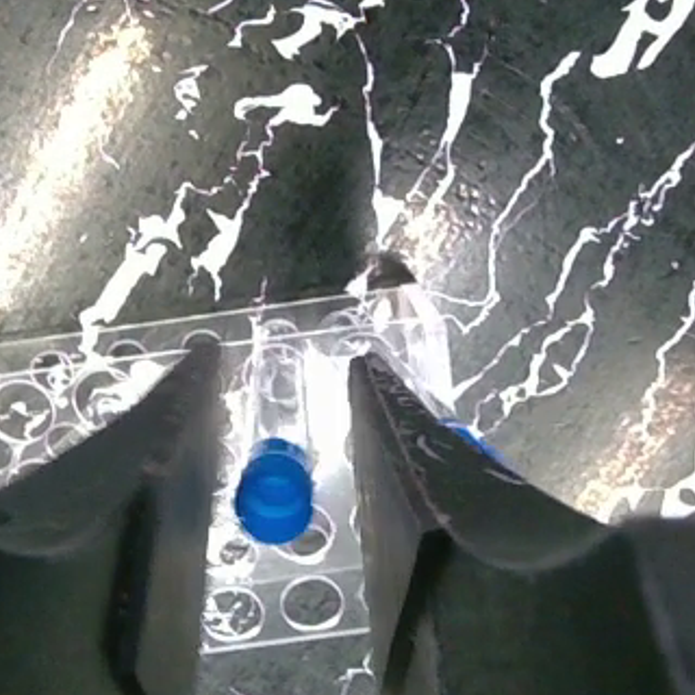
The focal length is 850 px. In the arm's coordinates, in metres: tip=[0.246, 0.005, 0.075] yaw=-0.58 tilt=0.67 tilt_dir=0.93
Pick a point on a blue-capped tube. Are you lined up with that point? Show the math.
Blue-capped tube: pixel (279, 487)
Spot straight below the gripper: (279, 288)
Gap right in the picture ≈ -0.002 m
Gap up in the picture ≈ -0.010 m
Picture right, in the arm's axes = (cos(yaw), sin(yaw)) = (cos(-0.58), sin(-0.58)) = (0.836, -0.548)
Picture up, in the arm's axes = (-sin(yaw), cos(yaw)) = (0.548, 0.836)
Move = gap right × picture right + gap up × picture up = -0.002 × (0.836, -0.548) + (-0.010) × (0.548, 0.836) = (-0.007, -0.007) m
Goal = tip + move = (0.246, 0.005) + (-0.007, -0.007) = (0.239, -0.002) m
Length of the move = √((-0.007)² + (-0.007)²) = 0.010 m
Lined up (within 0.02 m)? 0.010 < 0.02, so yes
